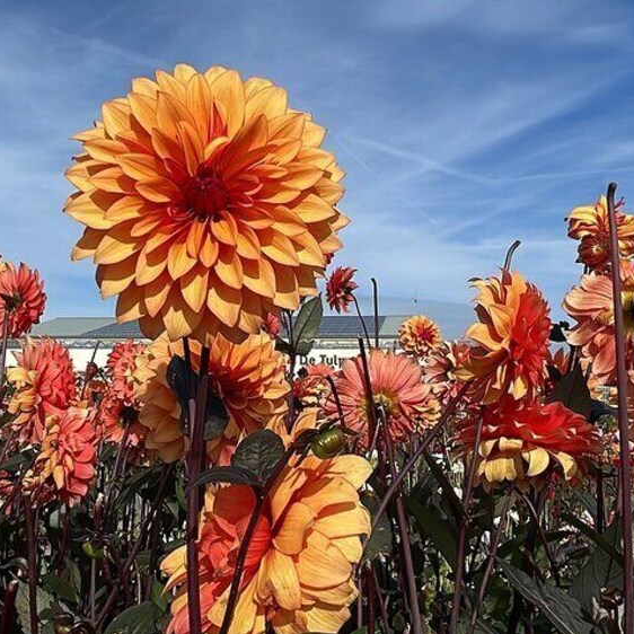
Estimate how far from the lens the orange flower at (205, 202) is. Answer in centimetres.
62.7 centimetres
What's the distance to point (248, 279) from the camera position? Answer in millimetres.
602 millimetres
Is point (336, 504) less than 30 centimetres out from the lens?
Nope
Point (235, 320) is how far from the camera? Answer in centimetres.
58.6 centimetres
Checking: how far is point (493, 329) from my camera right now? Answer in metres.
0.640 metres
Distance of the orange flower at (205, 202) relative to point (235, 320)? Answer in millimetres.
86 millimetres
